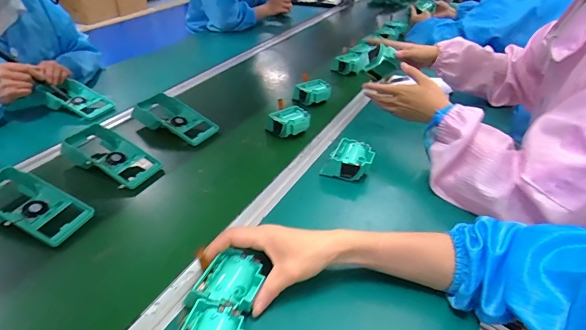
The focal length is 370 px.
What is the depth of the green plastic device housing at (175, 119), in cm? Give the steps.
Edge pixels: (138, 103), (214, 134)
Actual size ≈ 18.3 cm
Apparent size = √((214 − 138)² + (134 − 103)²) = 82 px
Depth = focal length × actual size ÷ apparent size = 370 × 18.3 ÷ 82 = 82.6 cm
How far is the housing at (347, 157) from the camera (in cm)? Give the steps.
Edge pixels: (361, 141), (339, 179)
Actual size ≈ 7.8 cm
Apparent size = √((361 − 339)² + (179 − 141)²) = 44 px
Depth = focal length × actual size ÷ apparent size = 370 × 7.8 ÷ 44 = 65.6 cm
